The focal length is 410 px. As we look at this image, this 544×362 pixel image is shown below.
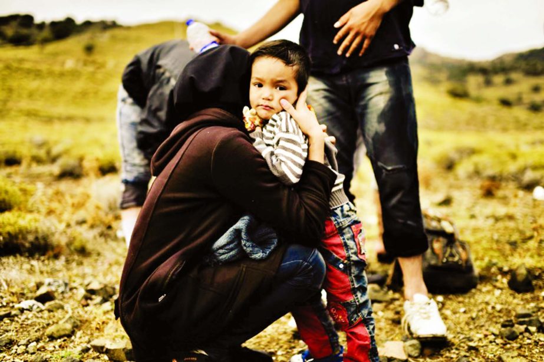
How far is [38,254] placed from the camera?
11.8 ft

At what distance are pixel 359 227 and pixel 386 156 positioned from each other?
0.67 metres

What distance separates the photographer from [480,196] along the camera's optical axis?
6164 millimetres

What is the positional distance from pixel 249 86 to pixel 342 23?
33.3 inches

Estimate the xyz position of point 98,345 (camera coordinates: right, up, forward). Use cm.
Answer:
(-100, -95, 234)

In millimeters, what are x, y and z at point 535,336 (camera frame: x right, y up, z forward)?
(1563, -922, 2420)

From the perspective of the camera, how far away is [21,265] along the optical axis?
336 centimetres

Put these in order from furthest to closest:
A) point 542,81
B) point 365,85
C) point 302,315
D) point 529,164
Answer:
point 542,81 > point 529,164 > point 365,85 > point 302,315

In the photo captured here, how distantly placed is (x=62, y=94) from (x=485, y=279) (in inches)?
1465

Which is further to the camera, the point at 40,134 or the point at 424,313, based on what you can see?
the point at 40,134

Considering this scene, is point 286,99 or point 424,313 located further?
point 424,313

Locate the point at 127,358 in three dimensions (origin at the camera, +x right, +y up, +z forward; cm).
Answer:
(-81, -99, 227)

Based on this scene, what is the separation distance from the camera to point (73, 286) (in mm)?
3199

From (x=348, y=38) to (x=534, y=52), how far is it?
11053mm

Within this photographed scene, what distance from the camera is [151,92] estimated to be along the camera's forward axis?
2898 mm

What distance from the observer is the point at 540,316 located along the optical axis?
263cm

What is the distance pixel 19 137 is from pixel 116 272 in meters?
11.9

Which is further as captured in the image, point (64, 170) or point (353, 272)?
point (64, 170)

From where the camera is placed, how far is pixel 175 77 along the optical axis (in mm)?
2727

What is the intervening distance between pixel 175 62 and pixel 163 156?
1.18 meters

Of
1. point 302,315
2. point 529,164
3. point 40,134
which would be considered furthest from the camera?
point 40,134

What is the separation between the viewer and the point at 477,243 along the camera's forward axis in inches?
159

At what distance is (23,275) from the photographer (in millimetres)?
3143
